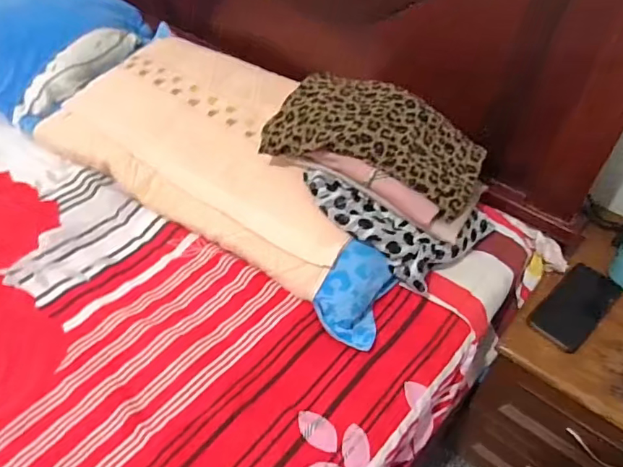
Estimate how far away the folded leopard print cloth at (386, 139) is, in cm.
68.2
